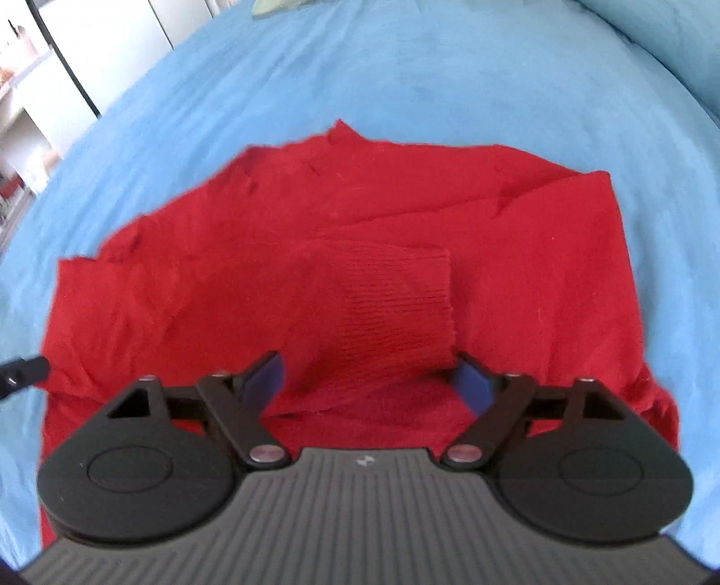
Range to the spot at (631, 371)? Estimated at 12.8 cm.
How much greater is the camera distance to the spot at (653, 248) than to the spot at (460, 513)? Roughly 11.3 cm.
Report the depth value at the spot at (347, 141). The depth is 25.8 cm.
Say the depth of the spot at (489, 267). Depth: 15.7 cm.
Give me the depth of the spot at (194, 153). I'd estimate 36.6 cm.
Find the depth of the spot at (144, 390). It's 7.5 cm away.
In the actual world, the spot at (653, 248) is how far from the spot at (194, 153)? My estimate is 48.1 cm.
